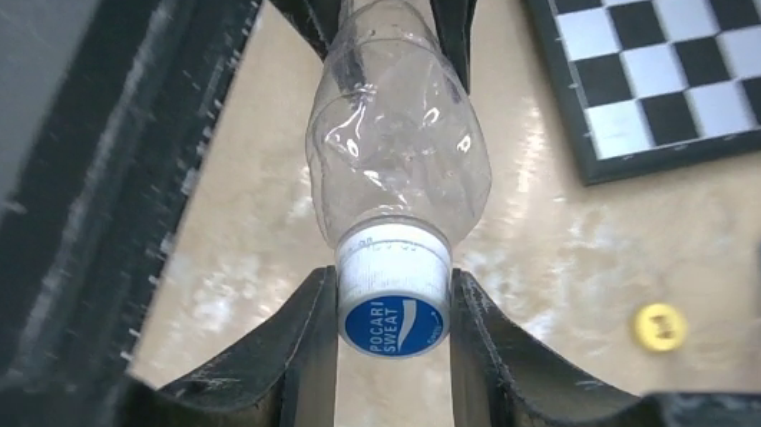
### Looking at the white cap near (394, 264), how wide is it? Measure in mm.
I'd put it at 28mm.

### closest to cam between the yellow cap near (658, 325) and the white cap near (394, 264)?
The white cap, I think.

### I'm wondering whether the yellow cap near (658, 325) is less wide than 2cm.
no

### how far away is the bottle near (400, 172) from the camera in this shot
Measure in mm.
163mm or so.

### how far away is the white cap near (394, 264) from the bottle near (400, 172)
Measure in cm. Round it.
Around 3cm, point to point.

